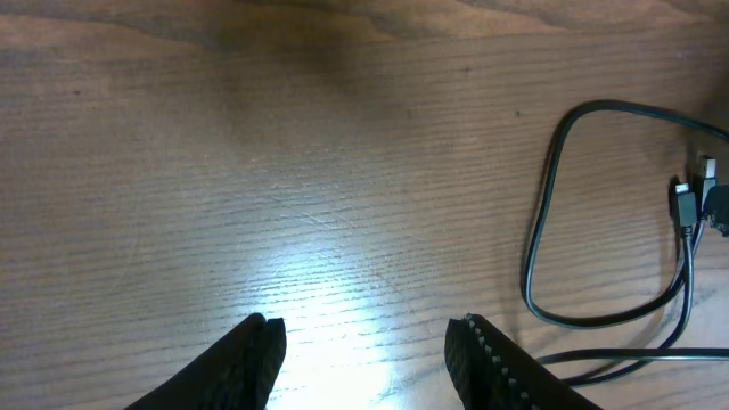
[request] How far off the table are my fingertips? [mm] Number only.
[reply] 102
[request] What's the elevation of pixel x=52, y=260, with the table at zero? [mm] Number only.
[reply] 0
